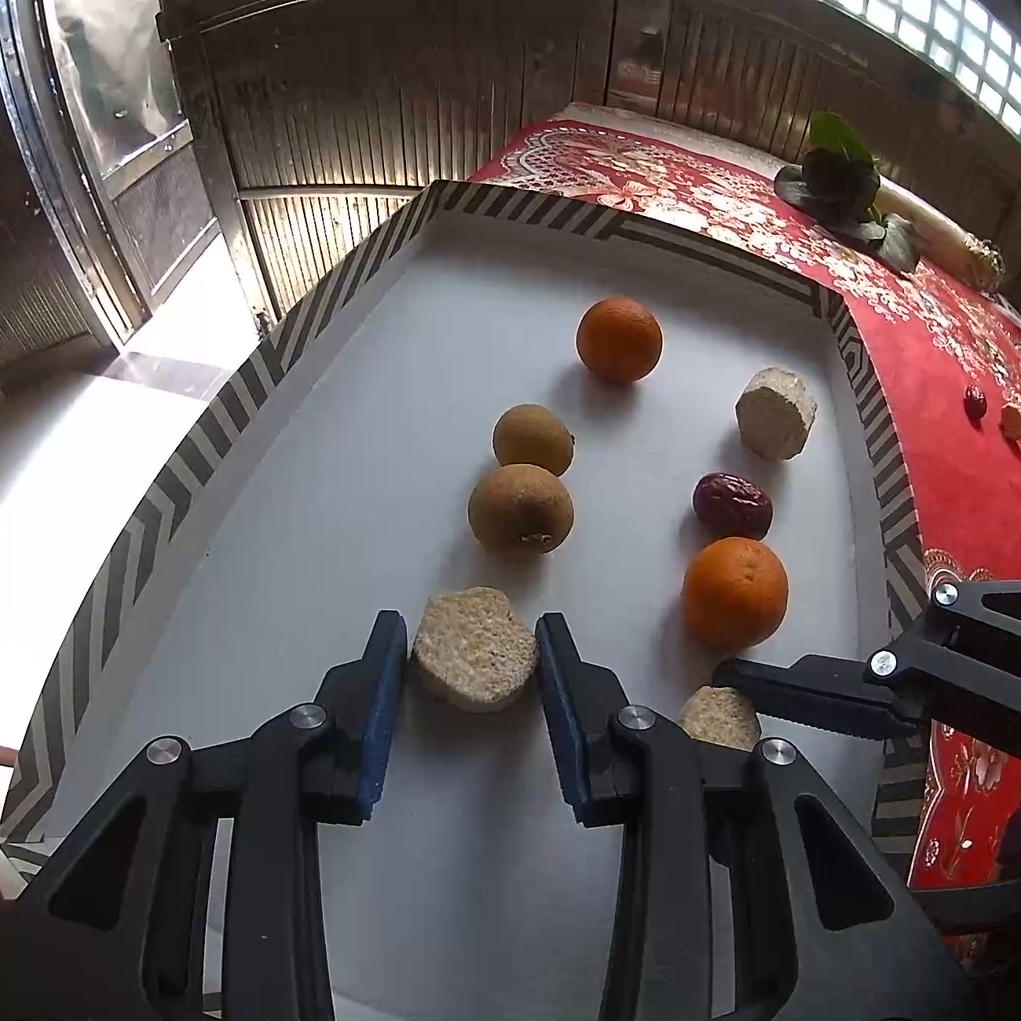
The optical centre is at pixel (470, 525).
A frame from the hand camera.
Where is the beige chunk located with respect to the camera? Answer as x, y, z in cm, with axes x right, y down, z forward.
[0.2, 3.2, 11.0]
